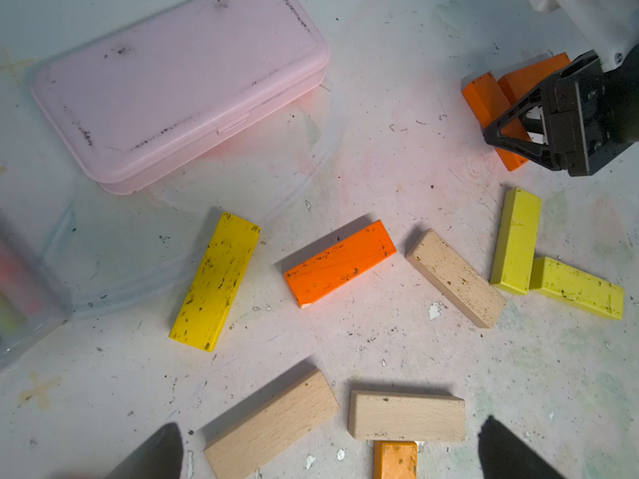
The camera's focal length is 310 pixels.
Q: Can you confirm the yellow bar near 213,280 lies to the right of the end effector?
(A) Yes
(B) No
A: (B)
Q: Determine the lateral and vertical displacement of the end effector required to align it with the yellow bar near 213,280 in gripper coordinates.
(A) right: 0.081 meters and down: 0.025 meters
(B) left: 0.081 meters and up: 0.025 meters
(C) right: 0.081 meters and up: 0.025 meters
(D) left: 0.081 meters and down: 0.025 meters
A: (D)
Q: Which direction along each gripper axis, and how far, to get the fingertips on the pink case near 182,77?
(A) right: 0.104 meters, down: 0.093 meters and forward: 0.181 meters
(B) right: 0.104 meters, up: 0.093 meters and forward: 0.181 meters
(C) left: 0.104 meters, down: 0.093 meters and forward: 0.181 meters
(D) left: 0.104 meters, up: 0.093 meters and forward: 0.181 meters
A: (D)
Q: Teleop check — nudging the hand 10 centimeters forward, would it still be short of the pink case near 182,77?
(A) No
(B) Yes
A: (B)
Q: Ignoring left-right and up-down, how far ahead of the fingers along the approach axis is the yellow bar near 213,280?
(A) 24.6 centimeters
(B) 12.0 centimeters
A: (B)
